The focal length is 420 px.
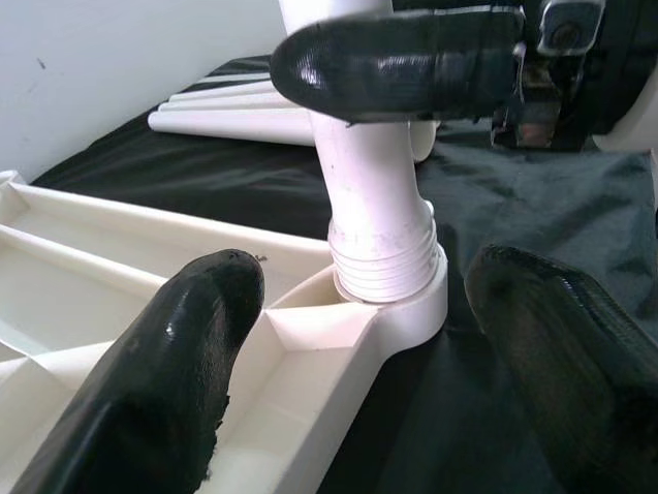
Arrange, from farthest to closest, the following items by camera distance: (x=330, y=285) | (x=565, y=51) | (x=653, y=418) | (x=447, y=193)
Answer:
(x=447, y=193) → (x=330, y=285) → (x=565, y=51) → (x=653, y=418)

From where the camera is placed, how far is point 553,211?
253 millimetres

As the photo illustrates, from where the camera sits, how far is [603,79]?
0.099 meters

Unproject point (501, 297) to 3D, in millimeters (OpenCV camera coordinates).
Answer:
(36, 10, 86)

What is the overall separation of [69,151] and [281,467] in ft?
1.956

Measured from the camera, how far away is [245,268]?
0.091 meters

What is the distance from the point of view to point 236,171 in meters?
0.398

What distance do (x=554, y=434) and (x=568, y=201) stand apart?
0.229 m

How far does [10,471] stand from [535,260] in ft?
0.797

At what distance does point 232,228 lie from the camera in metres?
0.266

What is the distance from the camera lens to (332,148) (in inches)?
6.01

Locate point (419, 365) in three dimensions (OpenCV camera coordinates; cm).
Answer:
(4.2, 5.5, 19.3)

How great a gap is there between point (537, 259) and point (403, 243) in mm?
97

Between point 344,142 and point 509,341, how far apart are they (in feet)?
0.297

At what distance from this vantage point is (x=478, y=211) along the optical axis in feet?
0.878

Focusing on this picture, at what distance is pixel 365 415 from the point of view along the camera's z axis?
182mm

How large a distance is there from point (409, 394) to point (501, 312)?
0.110 meters

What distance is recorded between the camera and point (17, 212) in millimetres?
414

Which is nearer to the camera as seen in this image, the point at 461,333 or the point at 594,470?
the point at 594,470

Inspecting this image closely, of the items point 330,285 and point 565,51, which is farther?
point 330,285

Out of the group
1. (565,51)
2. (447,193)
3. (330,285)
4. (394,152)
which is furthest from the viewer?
(447,193)

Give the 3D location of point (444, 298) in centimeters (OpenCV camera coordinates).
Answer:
(5.6, 2.4, 20.0)

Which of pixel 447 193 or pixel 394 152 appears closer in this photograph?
pixel 394 152
